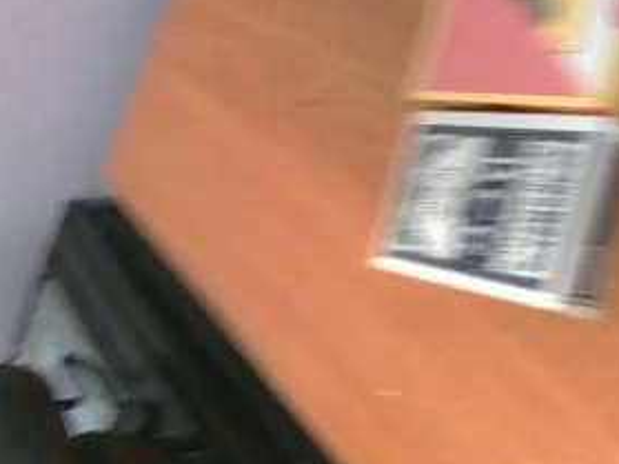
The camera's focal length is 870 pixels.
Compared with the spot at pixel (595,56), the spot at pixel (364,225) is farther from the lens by 9.9 cm.
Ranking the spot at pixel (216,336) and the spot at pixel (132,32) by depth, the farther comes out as the spot at pixel (132,32).
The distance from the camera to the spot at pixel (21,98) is 62.7 cm.
